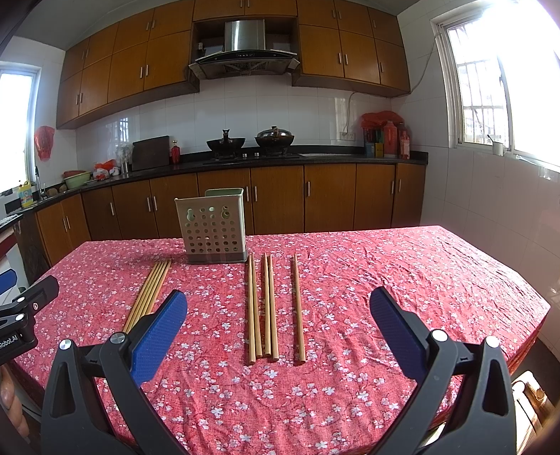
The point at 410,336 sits 6.5 cm from the camera.
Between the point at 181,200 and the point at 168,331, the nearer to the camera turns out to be the point at 168,331.
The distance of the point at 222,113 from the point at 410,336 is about 217.0 cm.
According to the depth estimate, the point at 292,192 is 159.8 cm from the camera.
